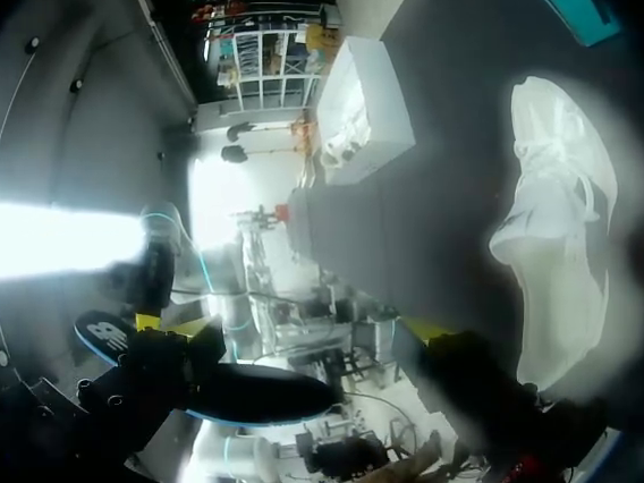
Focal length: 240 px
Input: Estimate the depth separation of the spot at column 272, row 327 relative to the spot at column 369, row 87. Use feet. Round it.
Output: 5ft
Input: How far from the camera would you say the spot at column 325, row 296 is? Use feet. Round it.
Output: 12ft
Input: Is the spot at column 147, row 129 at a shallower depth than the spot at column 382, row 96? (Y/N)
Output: N
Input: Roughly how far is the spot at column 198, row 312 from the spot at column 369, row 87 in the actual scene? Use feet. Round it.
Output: 17ft
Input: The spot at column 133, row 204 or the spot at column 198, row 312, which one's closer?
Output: the spot at column 133, row 204
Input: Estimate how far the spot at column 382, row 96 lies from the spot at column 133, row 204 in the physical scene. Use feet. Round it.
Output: 13ft
